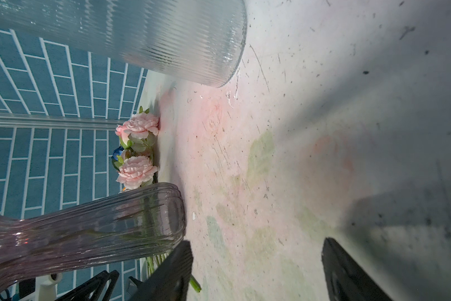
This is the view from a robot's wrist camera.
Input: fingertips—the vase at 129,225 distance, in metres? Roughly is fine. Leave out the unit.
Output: 0.26
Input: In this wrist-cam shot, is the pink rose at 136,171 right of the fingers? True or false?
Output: false
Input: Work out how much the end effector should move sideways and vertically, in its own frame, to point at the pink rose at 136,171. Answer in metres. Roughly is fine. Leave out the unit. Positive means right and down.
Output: (-0.25, 0.15)
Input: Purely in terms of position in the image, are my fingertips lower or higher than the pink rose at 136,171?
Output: lower
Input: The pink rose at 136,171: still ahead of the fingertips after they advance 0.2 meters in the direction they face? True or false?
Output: true
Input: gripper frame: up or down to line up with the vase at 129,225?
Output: down
